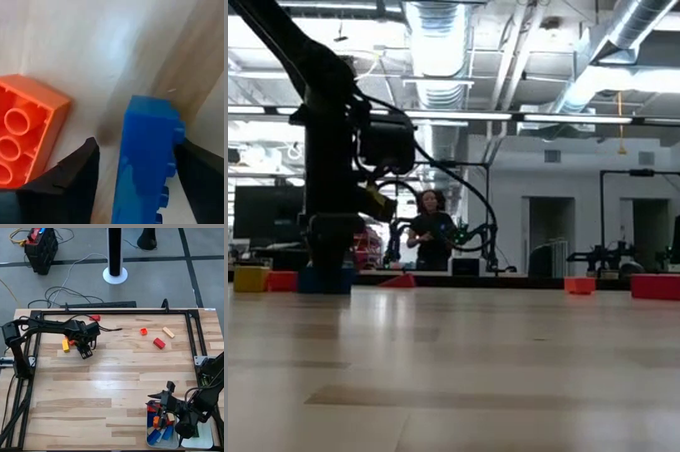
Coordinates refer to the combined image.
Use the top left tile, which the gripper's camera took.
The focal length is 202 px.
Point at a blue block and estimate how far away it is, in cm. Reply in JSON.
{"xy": [147, 155], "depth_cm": 7.9}
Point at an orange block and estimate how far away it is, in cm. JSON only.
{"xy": [17, 140], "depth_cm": 9.0}
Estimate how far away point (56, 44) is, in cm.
9.8
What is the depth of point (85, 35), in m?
0.095
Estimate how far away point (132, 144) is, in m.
0.079
